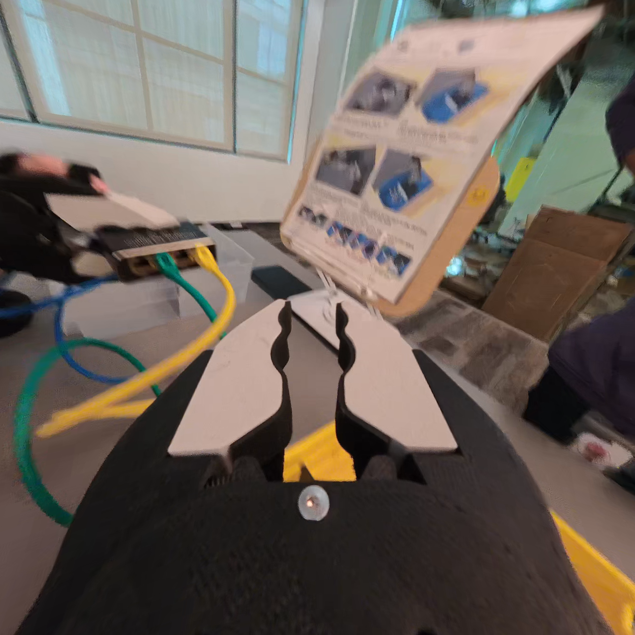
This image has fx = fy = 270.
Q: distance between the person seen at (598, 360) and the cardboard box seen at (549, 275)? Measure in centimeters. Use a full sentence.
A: The person seen at (598, 360) and the cardboard box seen at (549, 275) sit about 223.7 cm from each other.
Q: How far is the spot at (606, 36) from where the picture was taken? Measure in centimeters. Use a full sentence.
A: In camera coordinates, the spot at (606, 36) has a depth of 377.1 cm.
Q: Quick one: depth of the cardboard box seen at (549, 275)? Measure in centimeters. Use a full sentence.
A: The distance between the camera and the cardboard box seen at (549, 275) comes out to 208.0 cm.
